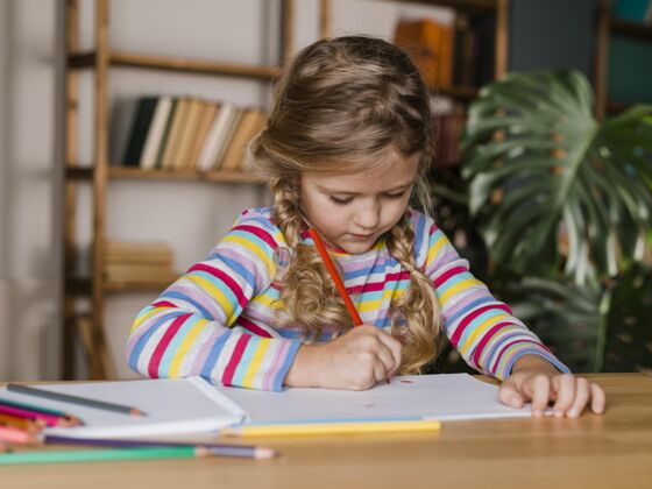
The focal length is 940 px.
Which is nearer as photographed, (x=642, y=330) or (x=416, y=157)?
(x=416, y=157)

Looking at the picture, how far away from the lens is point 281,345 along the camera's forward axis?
39.5 inches

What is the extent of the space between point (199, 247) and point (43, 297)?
0.58m

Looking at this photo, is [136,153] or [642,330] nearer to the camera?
[642,330]

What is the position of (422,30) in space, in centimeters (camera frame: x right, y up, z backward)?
(37, 82, -361)

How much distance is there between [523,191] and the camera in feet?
7.36

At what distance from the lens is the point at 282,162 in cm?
129

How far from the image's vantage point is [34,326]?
10.3 ft

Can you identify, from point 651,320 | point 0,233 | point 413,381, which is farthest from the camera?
point 0,233

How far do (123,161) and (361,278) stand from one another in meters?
1.96

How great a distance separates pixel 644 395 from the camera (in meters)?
0.98

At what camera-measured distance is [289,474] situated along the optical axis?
0.63 meters

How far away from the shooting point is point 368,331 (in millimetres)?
993

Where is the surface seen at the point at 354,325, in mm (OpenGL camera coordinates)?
(39, -110, -1281)

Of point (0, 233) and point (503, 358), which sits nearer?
point (503, 358)

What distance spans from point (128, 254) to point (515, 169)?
138 centimetres

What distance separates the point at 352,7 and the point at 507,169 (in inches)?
64.0

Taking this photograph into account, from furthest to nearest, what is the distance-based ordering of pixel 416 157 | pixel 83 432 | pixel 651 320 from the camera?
1. pixel 651 320
2. pixel 416 157
3. pixel 83 432

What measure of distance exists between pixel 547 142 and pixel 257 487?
1.86m

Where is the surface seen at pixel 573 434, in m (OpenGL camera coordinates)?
(0.21, -0.16, -0.79)

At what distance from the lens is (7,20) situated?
119 inches

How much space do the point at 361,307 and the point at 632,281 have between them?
1.08m

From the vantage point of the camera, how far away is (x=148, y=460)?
66 centimetres
